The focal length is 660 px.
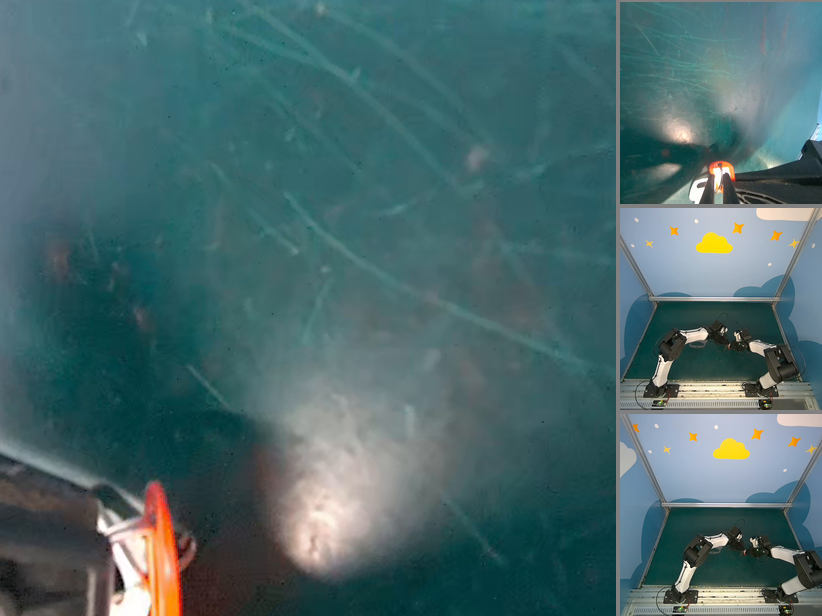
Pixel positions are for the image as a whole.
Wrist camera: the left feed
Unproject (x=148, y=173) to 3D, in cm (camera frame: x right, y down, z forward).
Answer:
(-2.5, -1.9, 10.1)

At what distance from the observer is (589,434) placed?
8.1 cm

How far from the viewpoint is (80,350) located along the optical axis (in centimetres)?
10.8

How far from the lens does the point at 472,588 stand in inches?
3.40

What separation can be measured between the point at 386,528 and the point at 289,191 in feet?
0.14

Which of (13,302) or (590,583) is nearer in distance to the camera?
(590,583)

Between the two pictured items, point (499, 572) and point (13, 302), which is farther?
point (13, 302)

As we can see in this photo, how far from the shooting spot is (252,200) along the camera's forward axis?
0.09 m

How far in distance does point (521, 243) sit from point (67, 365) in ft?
0.24

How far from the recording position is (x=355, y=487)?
0.09 meters

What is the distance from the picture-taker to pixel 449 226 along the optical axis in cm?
8.5

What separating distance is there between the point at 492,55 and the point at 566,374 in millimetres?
34

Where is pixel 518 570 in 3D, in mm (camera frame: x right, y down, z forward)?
(24, 29, 84)

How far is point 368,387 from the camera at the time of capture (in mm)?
90

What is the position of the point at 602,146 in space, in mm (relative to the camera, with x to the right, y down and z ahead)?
(29, -15, 79)

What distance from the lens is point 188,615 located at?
4.05 inches

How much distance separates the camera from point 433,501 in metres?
0.09

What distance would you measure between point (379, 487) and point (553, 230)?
0.04 metres

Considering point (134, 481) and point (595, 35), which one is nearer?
point (595, 35)

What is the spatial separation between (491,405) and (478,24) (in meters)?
0.04

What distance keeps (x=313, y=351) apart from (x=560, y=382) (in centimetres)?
2.9
